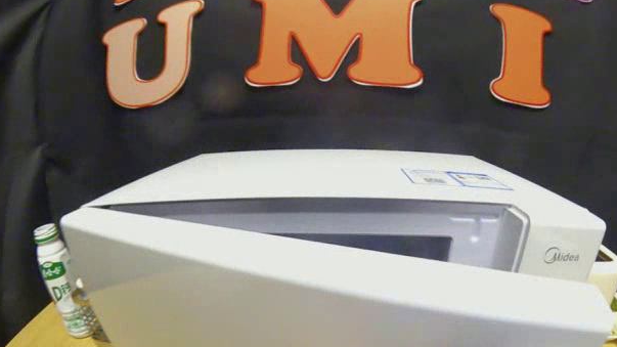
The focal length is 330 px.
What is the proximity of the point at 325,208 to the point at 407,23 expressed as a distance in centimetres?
58.6

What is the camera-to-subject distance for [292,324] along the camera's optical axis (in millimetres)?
124

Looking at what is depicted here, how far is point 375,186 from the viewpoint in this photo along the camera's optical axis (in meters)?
0.232

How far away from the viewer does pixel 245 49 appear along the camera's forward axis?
2.190 ft

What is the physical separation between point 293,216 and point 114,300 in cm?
14.4

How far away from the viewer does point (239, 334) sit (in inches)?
5.51

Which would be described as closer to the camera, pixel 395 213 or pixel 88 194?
pixel 395 213

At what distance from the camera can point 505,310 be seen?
0.089 meters

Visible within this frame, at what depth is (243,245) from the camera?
143mm

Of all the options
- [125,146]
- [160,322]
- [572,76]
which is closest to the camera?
[160,322]

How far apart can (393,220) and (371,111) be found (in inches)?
19.37

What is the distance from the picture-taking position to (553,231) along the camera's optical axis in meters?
0.175

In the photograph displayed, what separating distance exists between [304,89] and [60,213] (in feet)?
2.691

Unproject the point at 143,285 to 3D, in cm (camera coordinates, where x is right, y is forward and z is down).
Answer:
(-9.6, 16.5, 6.5)

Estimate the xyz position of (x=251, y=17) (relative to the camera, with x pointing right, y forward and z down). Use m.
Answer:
(-0.129, 0.649, -0.399)

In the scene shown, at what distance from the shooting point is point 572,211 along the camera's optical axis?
19.0cm

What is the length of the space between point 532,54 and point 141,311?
2.697ft

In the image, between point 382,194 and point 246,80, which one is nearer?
point 382,194

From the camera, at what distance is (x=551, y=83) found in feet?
1.914

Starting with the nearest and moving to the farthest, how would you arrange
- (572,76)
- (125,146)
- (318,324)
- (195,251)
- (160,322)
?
(318,324), (195,251), (160,322), (572,76), (125,146)

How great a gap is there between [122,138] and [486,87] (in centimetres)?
83.2

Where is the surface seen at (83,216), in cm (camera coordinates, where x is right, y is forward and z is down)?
(-16.2, 20.2, 2.2)

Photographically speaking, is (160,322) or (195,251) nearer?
(195,251)
